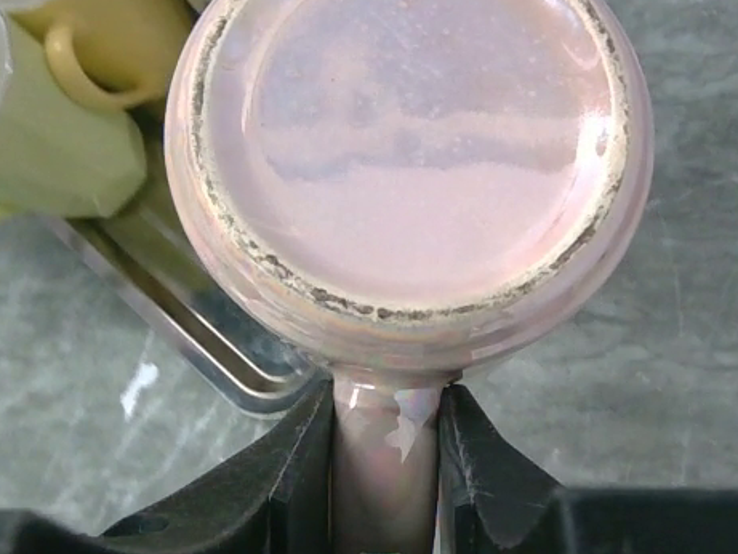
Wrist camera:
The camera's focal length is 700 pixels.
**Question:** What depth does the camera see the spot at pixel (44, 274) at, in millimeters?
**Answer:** 432 mm.

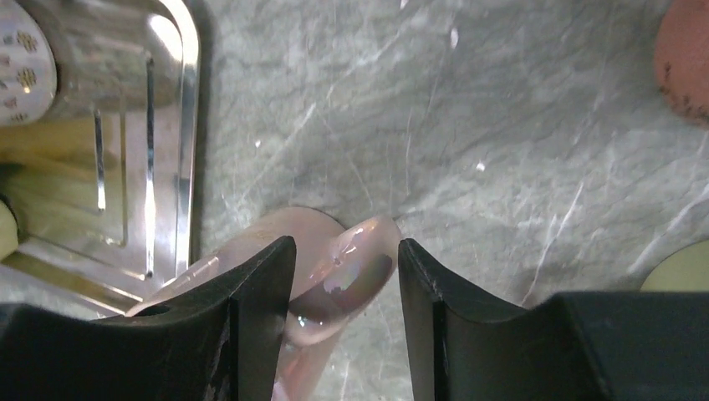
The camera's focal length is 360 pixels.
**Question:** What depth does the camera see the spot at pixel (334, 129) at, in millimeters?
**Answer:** 213 mm.

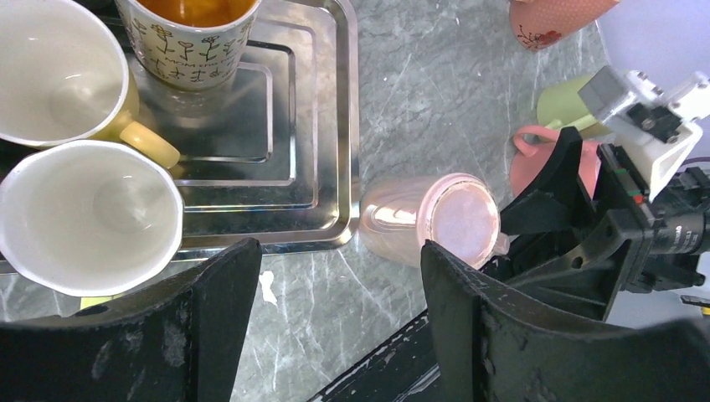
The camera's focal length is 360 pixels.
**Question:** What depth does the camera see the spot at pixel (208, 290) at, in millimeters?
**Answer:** 96 mm.

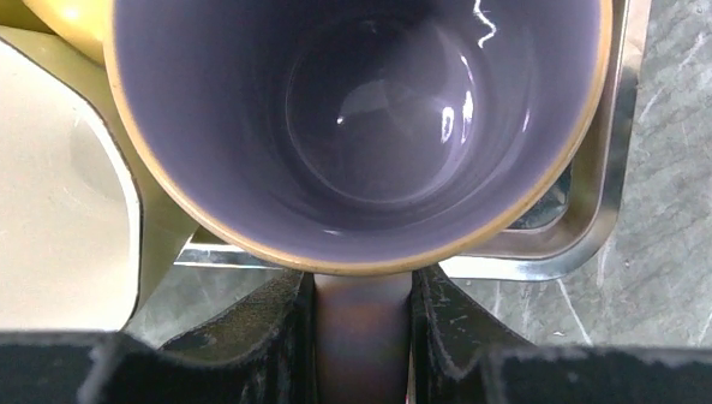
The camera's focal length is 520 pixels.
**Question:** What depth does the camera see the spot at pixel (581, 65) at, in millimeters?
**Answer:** 90 mm.

